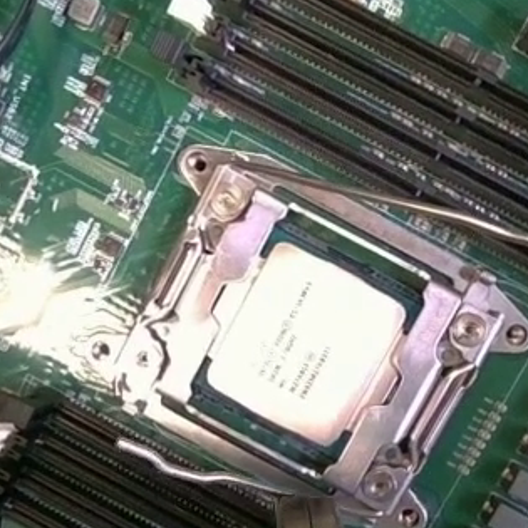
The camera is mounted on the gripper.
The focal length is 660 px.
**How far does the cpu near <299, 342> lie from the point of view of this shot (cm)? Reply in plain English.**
Looking through the camera, the cpu near <299, 342> is about 16.5 centimetres away.

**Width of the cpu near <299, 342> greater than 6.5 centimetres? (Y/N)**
N

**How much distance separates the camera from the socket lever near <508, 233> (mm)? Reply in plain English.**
The distance from the camera to the socket lever near <508, 233> is 165 millimetres.

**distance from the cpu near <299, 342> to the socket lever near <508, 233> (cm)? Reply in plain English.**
The cpu near <299, 342> and the socket lever near <508, 233> are 5.9 centimetres apart.

